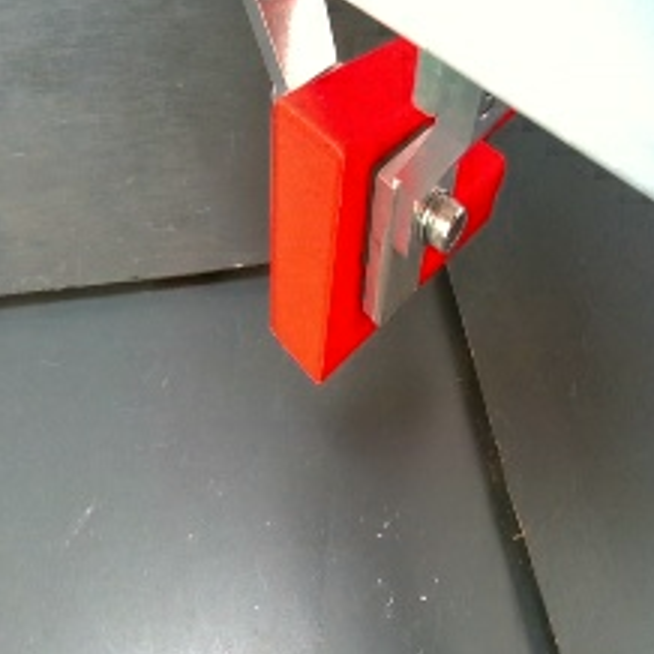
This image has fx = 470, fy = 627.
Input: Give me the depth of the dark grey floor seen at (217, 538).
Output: 0.19 meters
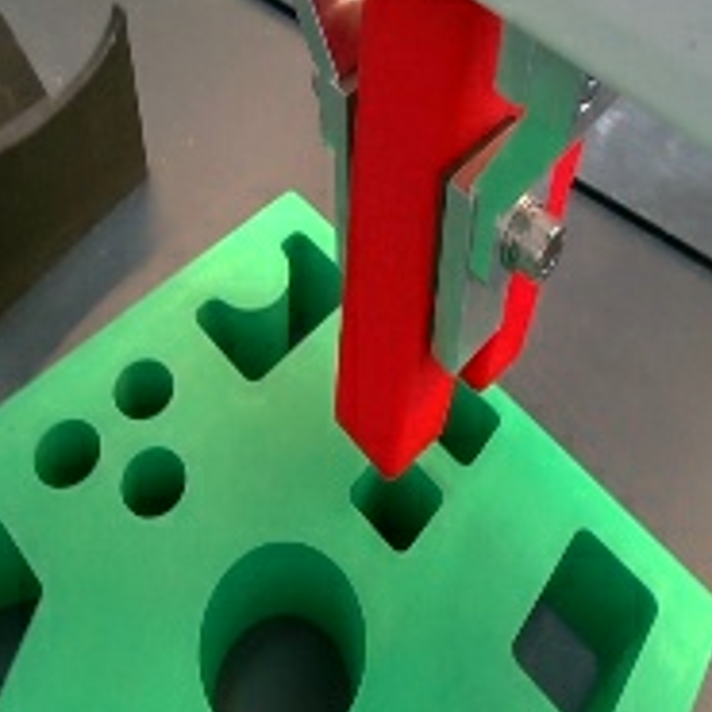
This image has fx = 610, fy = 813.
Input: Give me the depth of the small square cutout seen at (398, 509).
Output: 0.25 meters
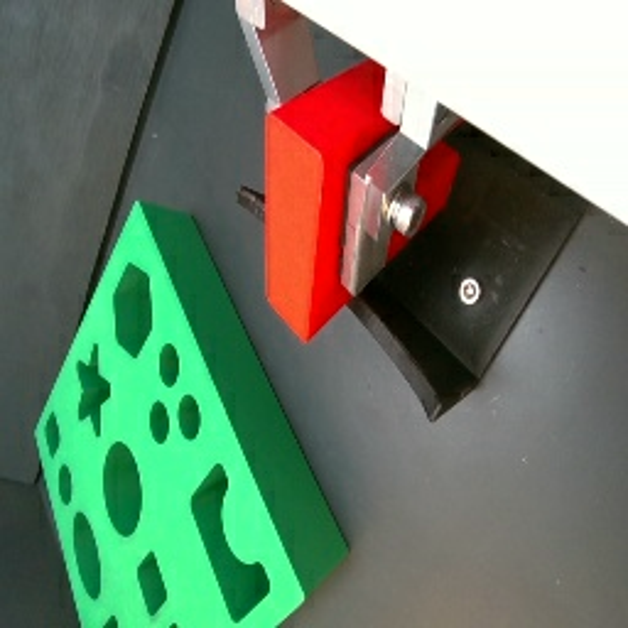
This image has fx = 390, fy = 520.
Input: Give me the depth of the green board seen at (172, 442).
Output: 0.25 meters
